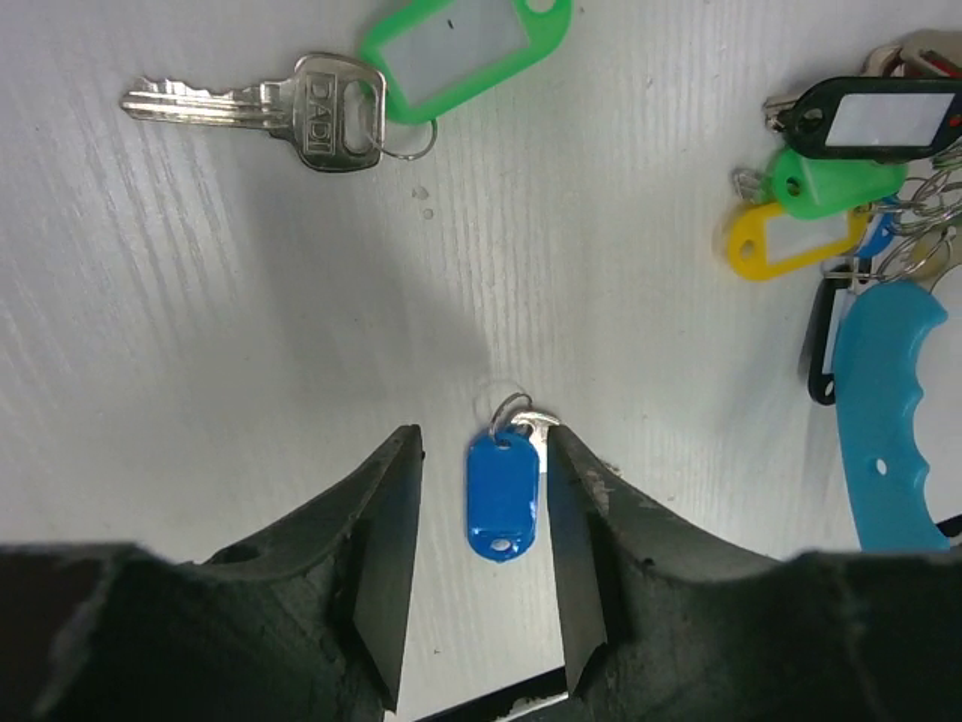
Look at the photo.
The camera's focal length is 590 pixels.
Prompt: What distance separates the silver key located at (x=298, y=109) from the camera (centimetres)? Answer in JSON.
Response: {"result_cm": 12.6}

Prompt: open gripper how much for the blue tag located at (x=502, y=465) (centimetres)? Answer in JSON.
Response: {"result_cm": 2.1}

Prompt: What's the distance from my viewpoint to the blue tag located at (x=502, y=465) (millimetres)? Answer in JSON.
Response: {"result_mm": 176}

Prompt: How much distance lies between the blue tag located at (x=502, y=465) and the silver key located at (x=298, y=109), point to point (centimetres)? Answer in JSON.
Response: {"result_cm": 10.9}

